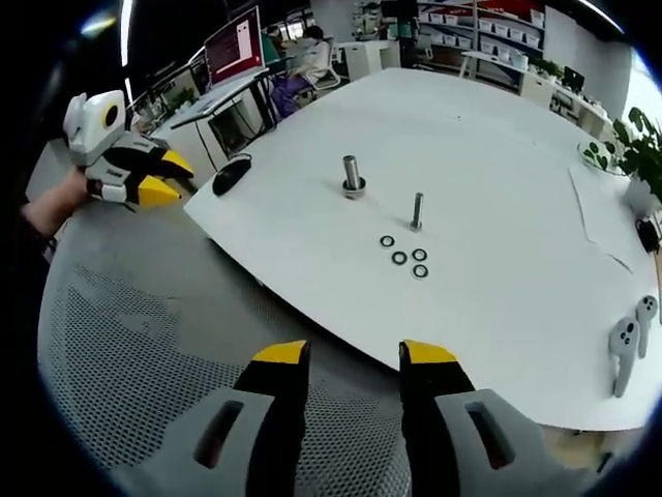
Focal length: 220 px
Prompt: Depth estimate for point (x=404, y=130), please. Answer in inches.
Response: 17.1

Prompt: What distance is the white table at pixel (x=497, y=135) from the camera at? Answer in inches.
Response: 15.7

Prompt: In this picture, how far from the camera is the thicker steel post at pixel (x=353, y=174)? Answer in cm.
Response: 30.4

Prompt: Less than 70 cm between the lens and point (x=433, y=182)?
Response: yes

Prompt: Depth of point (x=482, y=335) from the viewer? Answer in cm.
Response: 19.4

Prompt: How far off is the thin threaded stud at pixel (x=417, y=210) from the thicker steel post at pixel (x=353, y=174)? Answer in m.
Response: 0.109

